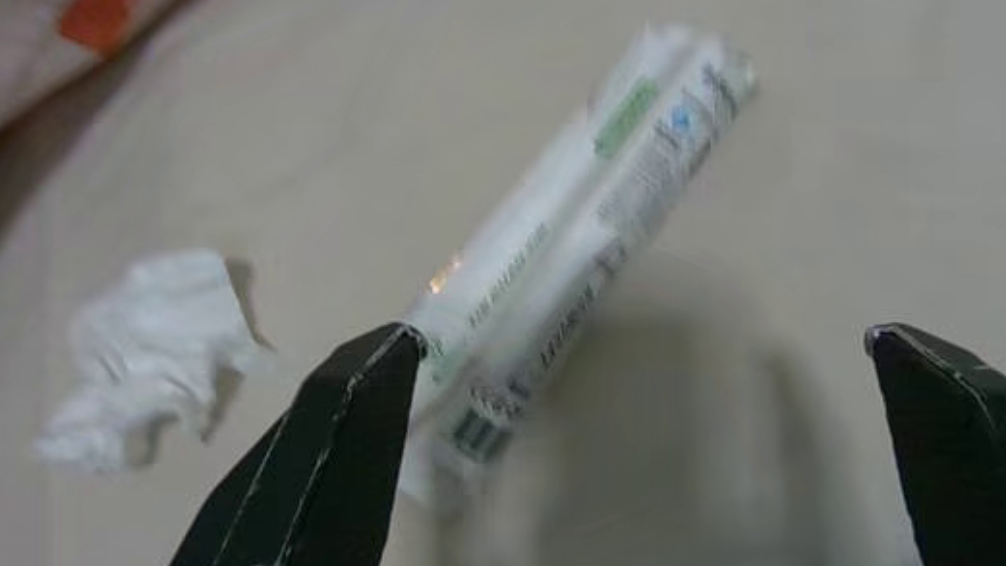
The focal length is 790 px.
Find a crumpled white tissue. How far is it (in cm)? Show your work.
Pixel: (143, 354)
Edge pixels: (57, 408), (245, 314)
Size in the image = sqrt((245 - 57)^2 + (408 - 314)^2) = 210 px
Real size: about 5.8 cm
Distance = focal length * real size / size in the image = 790 * 5.8 / 210 = 21.8 cm
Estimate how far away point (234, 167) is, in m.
0.240
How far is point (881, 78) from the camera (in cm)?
21.6
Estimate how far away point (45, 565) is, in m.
0.205
